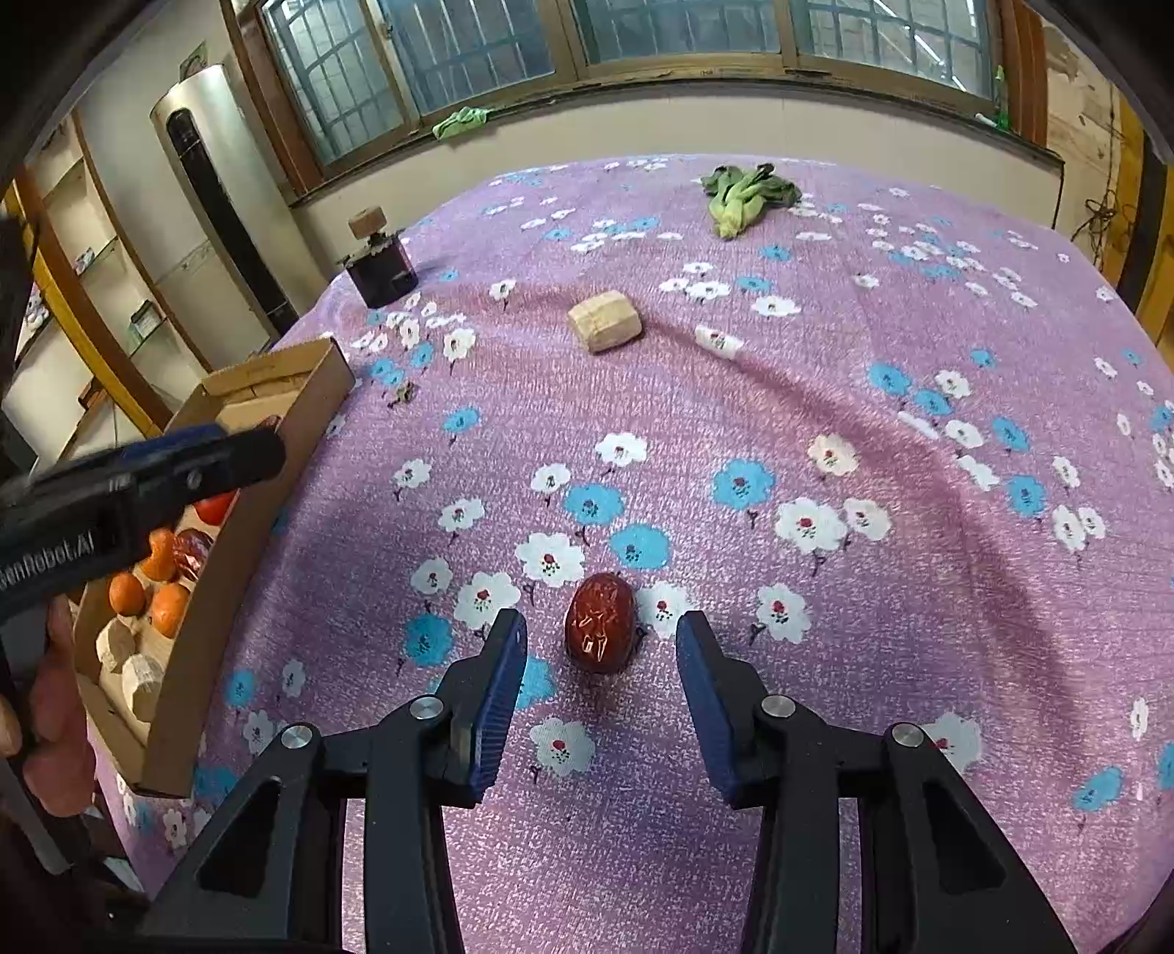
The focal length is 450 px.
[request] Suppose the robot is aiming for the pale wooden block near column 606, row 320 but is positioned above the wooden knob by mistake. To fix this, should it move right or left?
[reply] right
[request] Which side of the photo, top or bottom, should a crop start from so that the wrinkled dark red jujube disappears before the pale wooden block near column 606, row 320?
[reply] bottom
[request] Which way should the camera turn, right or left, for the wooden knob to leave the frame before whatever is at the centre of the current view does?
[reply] right
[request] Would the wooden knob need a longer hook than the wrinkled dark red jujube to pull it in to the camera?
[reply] yes
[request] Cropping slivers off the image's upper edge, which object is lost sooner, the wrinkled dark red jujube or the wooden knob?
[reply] the wooden knob
